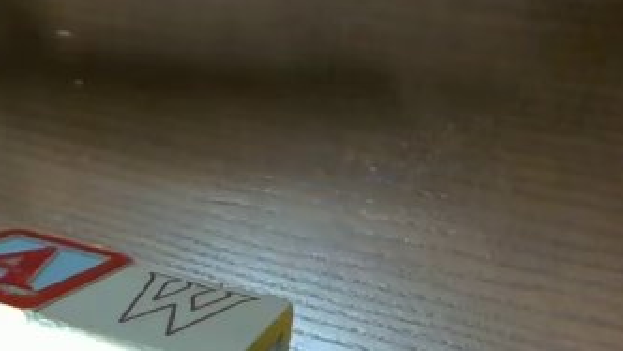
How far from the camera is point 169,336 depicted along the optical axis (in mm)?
85

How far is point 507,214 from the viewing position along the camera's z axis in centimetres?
18.2

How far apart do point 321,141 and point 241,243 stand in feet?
0.139

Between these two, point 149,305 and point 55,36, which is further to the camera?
point 55,36

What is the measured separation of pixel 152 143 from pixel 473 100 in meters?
0.103

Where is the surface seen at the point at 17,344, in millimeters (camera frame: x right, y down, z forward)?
(-44, 25, 86)

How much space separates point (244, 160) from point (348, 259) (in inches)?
1.80

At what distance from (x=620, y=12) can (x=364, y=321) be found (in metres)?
0.114

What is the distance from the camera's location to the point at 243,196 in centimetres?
19.8

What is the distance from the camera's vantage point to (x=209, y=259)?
200 millimetres

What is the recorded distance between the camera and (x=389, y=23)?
0.187 m

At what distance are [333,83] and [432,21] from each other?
0.112 ft

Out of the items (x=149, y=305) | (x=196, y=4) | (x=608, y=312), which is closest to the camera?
(x=149, y=305)

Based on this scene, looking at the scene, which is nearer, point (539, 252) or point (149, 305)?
point (149, 305)

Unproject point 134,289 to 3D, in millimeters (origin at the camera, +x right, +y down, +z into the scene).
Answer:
(-30, 19, 99)

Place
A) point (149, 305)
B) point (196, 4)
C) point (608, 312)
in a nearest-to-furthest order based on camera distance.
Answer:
point (149, 305) < point (608, 312) < point (196, 4)

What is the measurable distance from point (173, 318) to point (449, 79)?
122 mm

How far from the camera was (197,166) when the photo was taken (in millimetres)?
200

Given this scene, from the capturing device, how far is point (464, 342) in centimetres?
18.5

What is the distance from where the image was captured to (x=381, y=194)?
0.189 m

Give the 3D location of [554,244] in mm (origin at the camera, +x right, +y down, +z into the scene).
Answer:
(70, 20, 180)

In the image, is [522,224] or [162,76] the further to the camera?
[162,76]

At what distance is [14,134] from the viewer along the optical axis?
0.214 meters
